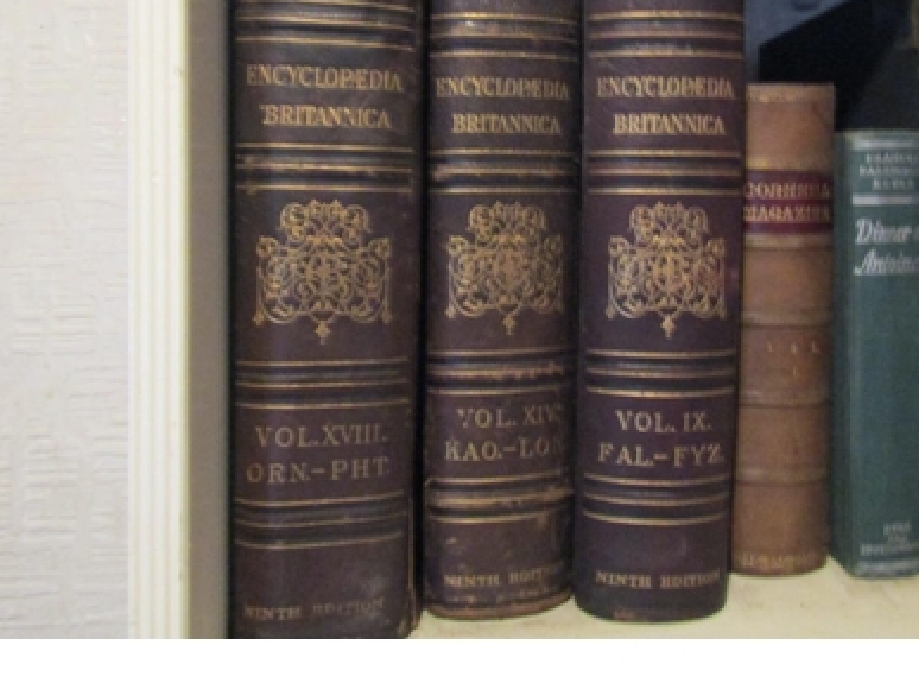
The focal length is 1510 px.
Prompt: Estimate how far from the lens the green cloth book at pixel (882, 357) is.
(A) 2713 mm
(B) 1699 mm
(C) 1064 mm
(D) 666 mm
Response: (D) 666 mm

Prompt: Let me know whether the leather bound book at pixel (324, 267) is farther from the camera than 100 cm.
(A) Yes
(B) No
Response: (B) No

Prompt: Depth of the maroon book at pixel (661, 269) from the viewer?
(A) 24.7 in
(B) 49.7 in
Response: (A) 24.7 in

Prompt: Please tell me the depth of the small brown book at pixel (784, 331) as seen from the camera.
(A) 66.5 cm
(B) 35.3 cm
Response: (A) 66.5 cm

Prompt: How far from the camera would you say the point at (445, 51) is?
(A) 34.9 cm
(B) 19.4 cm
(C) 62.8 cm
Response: (C) 62.8 cm

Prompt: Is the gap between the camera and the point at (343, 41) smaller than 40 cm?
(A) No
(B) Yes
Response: (A) No

